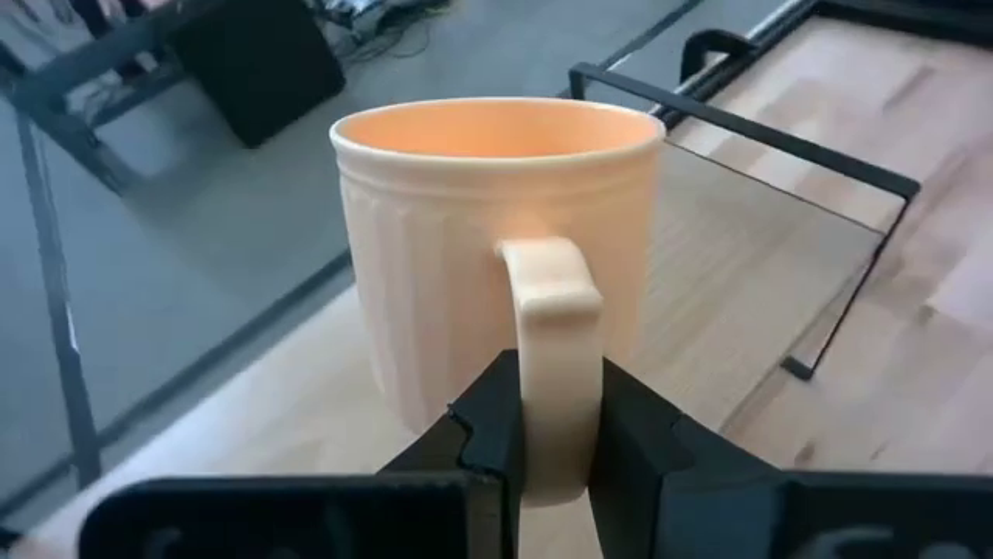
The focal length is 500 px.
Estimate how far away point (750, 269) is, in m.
0.25
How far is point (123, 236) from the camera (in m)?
2.25
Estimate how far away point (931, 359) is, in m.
0.34
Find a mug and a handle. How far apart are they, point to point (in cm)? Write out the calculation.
Mug: at (498, 185), depth ≈ 9.3 cm
Handle: at (556, 295), depth ≈ 7.9 cm
Difference across the image ≈ 2.2 cm
Depth difference = 9.3 - 7.9 = 1.4 cm
Straight-line distance = √(difference across the image² + depth difference²) = √(2.2² + 1.4²) = 2.6 cm
